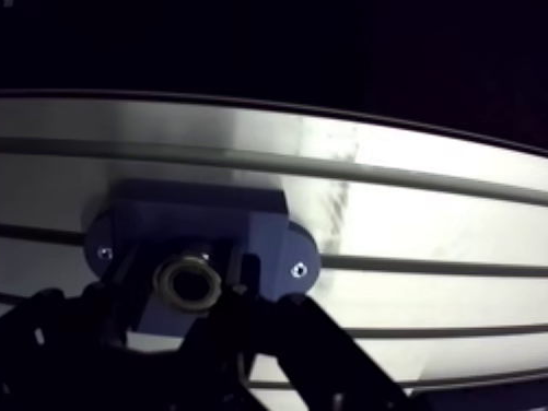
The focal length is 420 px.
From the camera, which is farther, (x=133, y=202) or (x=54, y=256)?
(x=54, y=256)

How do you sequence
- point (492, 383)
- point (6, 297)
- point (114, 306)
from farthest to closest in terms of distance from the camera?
point (492, 383) > point (6, 297) > point (114, 306)

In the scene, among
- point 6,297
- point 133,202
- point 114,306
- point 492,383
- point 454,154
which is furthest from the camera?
point 492,383

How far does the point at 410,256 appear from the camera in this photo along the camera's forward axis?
0.714 ft

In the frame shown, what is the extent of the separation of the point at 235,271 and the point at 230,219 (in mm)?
29

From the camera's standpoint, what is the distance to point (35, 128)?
17.5 cm

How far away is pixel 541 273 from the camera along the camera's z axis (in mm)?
236

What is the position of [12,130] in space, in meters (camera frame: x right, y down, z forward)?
(-0.127, -0.038, 0.174)

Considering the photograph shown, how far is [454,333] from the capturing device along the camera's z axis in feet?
0.822

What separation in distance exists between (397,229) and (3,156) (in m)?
0.206

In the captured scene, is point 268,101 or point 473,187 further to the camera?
point 473,187

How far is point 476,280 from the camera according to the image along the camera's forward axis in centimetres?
22.9

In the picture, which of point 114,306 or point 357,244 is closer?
point 114,306

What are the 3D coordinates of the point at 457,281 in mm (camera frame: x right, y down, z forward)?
(109, 44, 228)

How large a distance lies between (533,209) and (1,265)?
12.27 inches

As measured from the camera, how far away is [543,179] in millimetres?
203

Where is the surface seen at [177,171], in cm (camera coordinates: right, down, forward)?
(-4.4, -1.6, 18.9)

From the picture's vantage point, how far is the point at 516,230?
21.5 cm

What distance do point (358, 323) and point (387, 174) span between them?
91 mm

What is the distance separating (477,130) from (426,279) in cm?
8.8

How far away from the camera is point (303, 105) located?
18.9cm

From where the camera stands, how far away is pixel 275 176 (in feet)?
0.634

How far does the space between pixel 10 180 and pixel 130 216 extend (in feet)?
0.256
